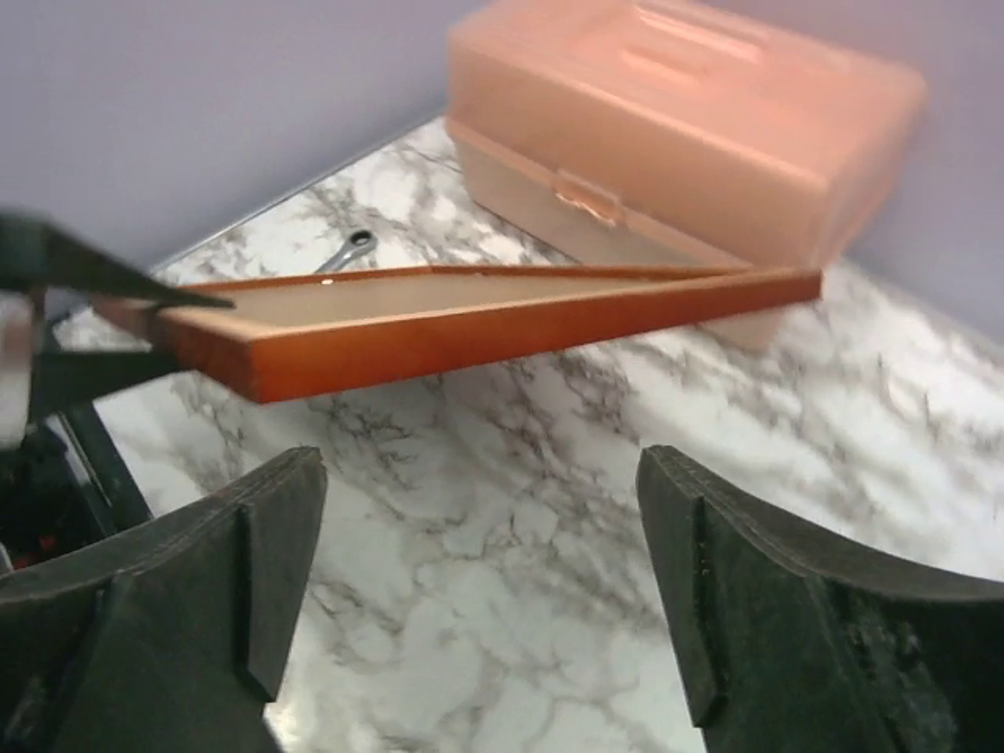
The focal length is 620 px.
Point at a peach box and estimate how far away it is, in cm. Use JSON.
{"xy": [650, 132], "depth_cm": 51.0}
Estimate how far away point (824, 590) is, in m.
0.066
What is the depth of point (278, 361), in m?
0.171
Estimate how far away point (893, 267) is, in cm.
64.5
